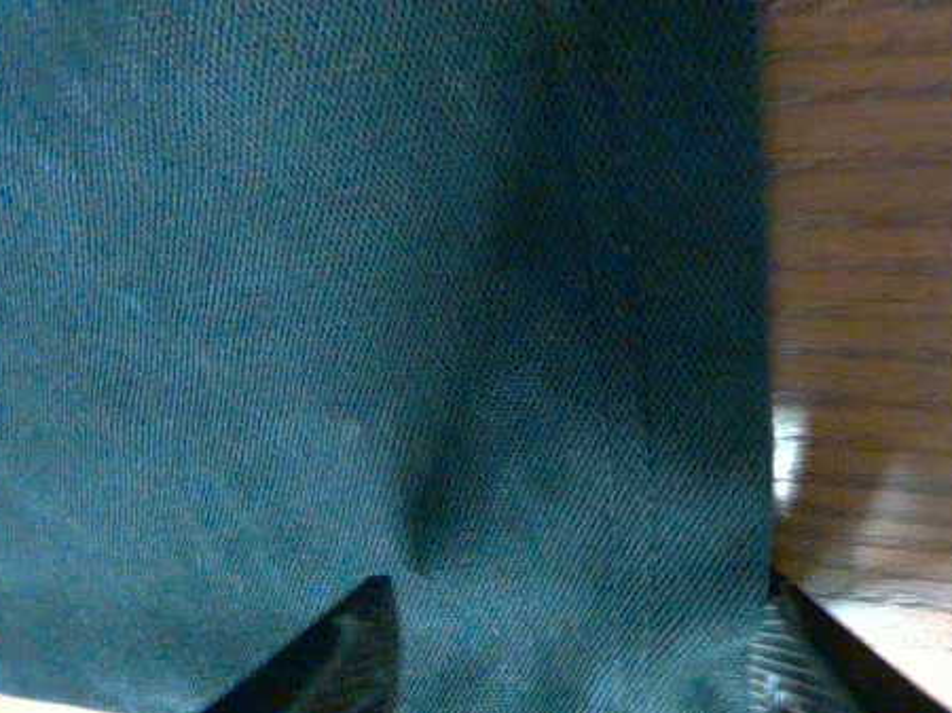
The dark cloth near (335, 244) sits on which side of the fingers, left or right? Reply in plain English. To grasp the dark cloth near (335, 244), the jaws have to slide left.
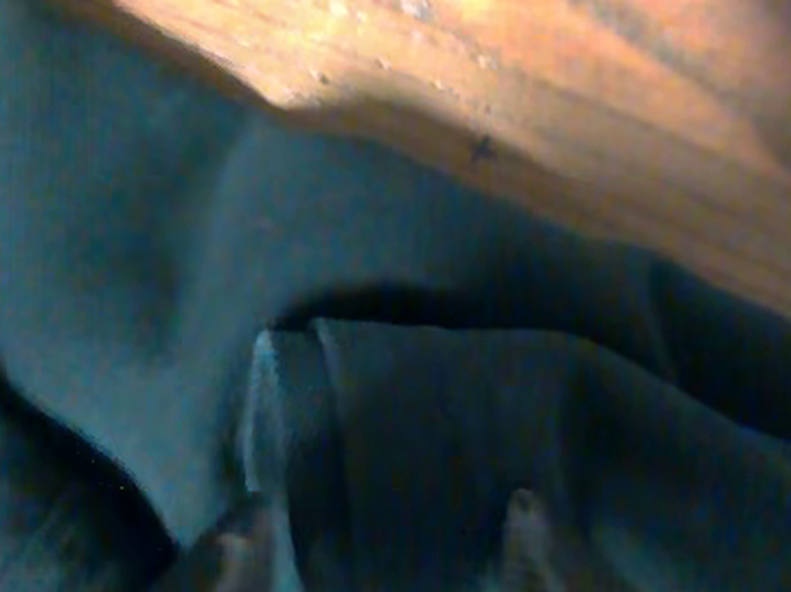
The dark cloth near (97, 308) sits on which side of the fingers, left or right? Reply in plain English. To grasp the dark cloth near (97, 308), the jaws have to slide left.
